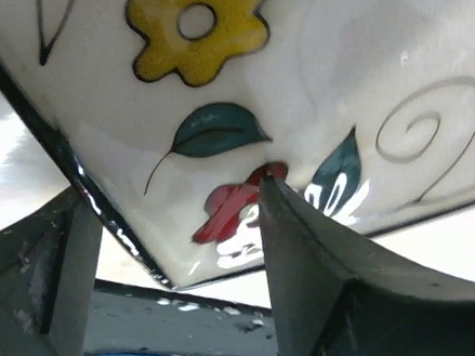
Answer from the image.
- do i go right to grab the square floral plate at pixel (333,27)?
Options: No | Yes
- Yes
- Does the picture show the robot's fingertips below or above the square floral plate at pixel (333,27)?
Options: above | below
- below
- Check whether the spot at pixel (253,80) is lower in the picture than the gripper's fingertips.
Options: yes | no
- no
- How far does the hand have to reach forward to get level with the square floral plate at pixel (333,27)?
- 1.1 cm
